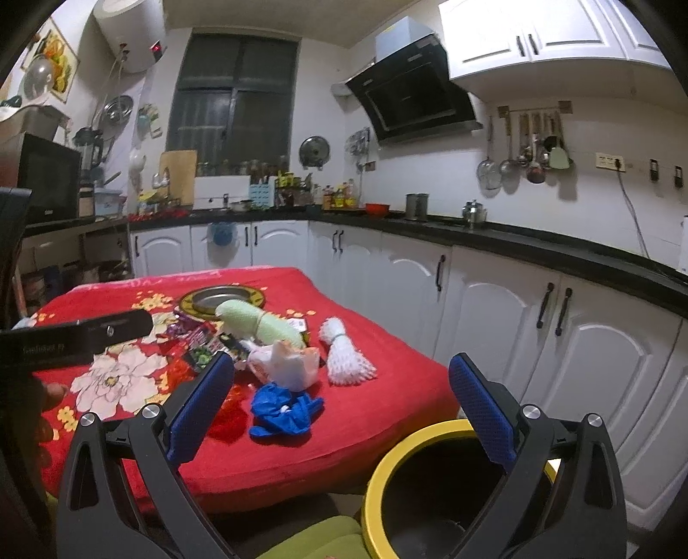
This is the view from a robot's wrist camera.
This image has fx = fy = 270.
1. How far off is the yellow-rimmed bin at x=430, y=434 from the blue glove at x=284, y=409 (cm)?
roughly 19.9 cm
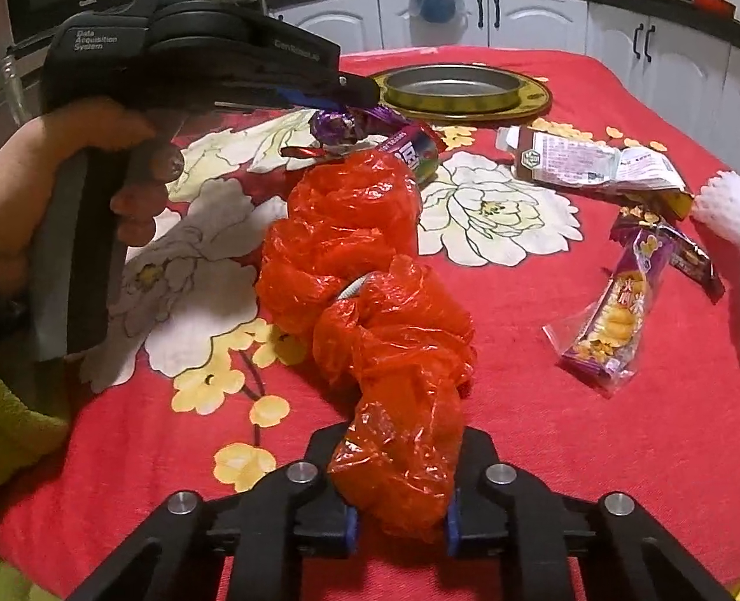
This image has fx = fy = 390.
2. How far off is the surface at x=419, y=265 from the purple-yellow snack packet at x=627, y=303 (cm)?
roughly 9.4 cm
